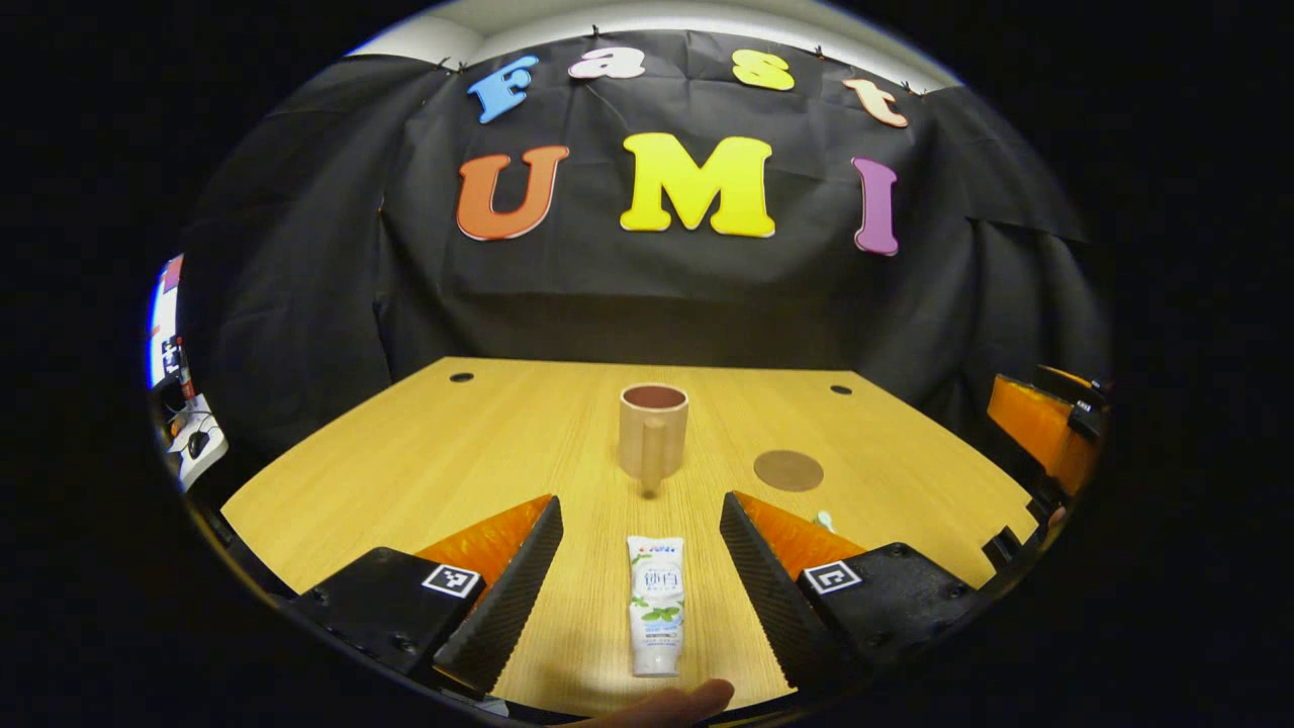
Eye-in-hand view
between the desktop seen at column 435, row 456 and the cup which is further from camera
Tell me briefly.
the desktop
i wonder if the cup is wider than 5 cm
yes
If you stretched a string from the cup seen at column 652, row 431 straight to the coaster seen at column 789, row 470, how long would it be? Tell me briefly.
Roughly 19.6 cm in a straight line.
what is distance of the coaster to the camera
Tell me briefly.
Its depth is about 34.9 cm.
